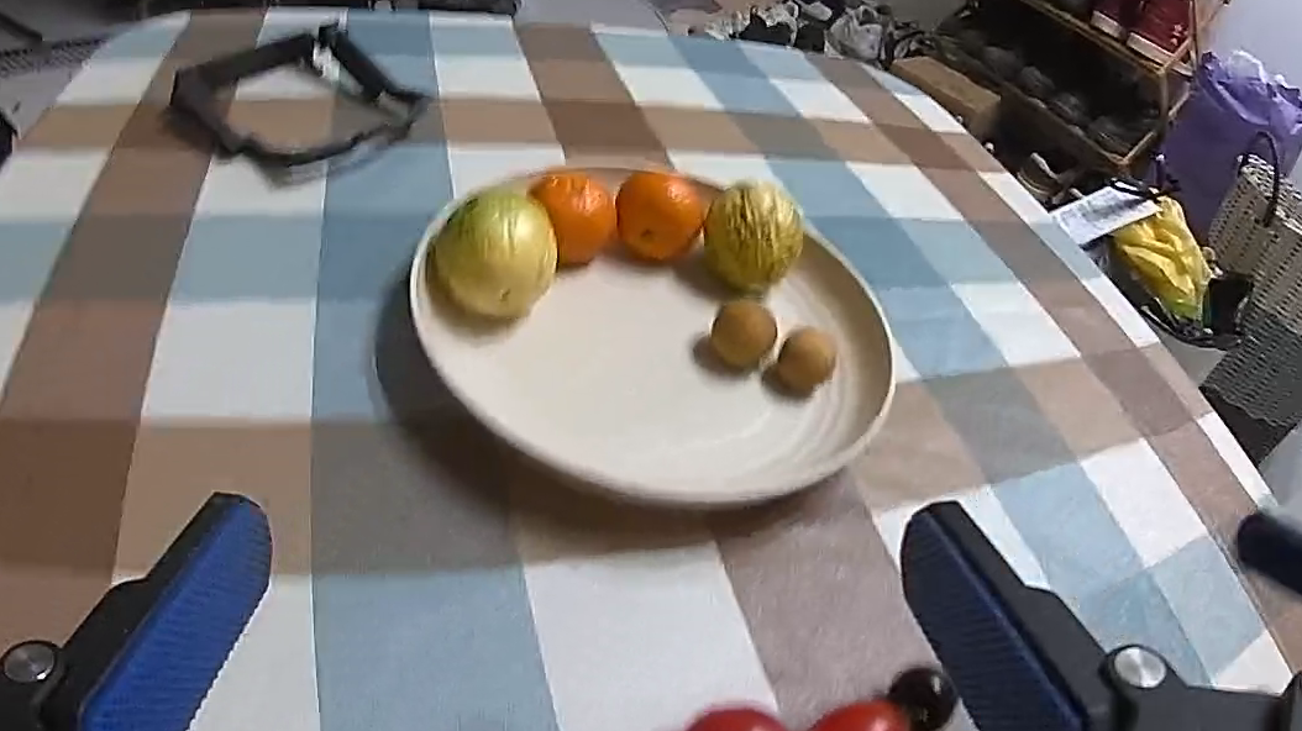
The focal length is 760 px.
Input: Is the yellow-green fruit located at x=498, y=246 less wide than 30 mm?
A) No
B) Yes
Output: A) No
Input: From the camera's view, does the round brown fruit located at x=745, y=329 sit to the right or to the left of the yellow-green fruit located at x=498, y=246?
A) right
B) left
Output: A) right
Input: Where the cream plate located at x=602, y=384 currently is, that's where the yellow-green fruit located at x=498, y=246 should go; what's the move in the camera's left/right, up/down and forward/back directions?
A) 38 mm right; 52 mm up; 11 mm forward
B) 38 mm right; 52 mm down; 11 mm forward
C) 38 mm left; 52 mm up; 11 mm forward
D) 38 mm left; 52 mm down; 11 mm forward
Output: B) 38 mm right; 52 mm down; 11 mm forward
